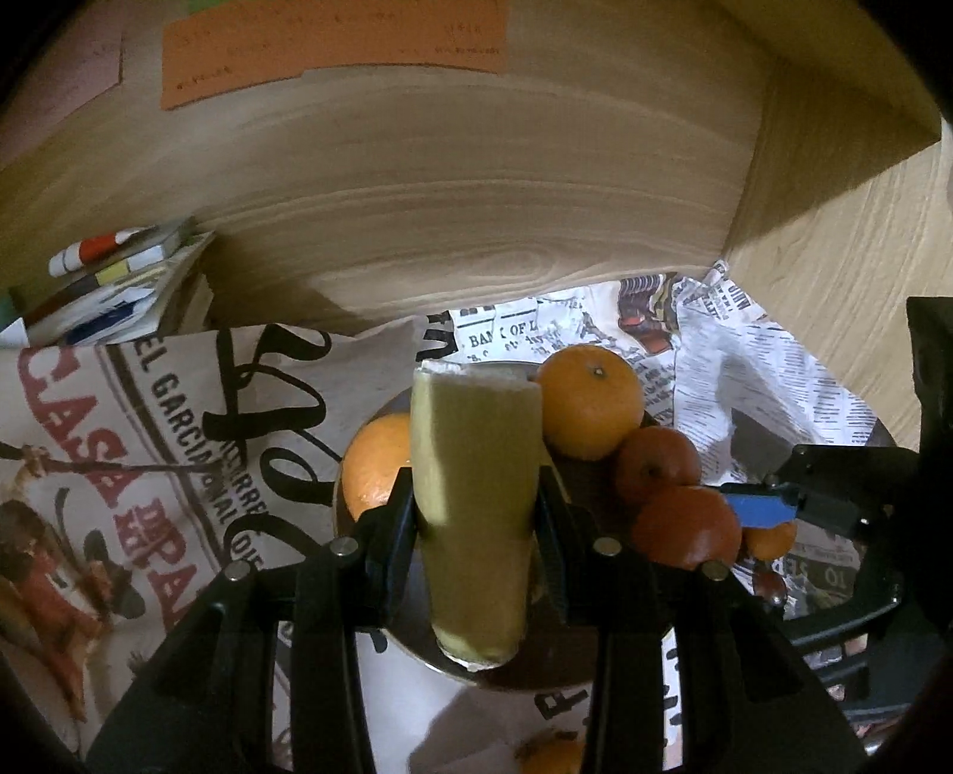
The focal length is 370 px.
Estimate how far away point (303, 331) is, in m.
0.17
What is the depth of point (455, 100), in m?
0.17
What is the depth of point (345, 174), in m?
0.18
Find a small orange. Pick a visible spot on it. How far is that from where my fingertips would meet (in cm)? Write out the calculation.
Where the fingertips would meet: at (475, 479), depth ~ 13.1 cm
Small orange: at (594, 404), depth ~ 17.5 cm
Forward = object depth - fingertip depth = 17.5 - 13.1 = 4.4 cm
Right of the fingertips ~ 5.9 cm
Down from the fingertips ~ -2.4 cm
Straight-line distance = sqrt(forward**2 + right**2 + down**2) = sqrt(4.4**2 + 5.9**2 + (-2.4)**2) = 7.7 cm
